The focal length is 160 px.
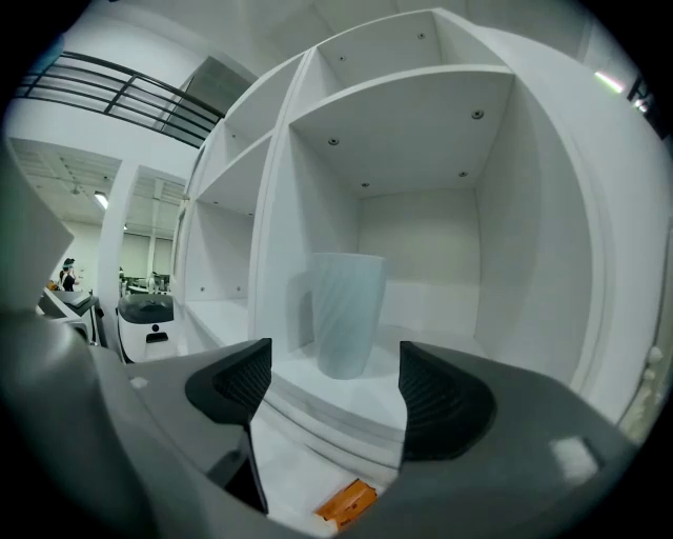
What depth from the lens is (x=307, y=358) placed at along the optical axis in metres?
0.17

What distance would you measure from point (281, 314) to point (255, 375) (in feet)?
0.35

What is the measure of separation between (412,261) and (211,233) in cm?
55.7

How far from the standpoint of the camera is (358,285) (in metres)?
0.13

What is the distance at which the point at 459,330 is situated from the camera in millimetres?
241

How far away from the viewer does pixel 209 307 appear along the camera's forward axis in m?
0.34

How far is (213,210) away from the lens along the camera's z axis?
41.0 centimetres

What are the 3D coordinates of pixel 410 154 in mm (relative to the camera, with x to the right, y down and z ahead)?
(109, -166, 193)

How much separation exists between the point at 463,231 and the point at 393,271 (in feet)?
0.51

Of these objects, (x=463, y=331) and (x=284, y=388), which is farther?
(x=463, y=331)

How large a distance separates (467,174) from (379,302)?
0.27 meters

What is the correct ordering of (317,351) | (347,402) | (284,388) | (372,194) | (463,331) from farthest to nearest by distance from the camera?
(372,194) > (463,331) > (317,351) > (284,388) > (347,402)

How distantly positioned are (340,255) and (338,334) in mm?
72

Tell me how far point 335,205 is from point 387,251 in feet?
0.46

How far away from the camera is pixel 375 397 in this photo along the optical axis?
0.11 metres

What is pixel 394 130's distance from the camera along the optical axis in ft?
0.51

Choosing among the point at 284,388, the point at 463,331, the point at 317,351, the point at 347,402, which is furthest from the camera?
the point at 463,331

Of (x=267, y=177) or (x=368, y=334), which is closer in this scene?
(x=368, y=334)

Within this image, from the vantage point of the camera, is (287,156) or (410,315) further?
(410,315)

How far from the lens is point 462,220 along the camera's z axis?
247 millimetres

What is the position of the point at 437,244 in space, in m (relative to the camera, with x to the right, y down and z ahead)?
(0.193, -0.042, 0.271)

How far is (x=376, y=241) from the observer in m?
0.33

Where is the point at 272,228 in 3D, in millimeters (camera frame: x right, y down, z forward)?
(-67, -40, 159)
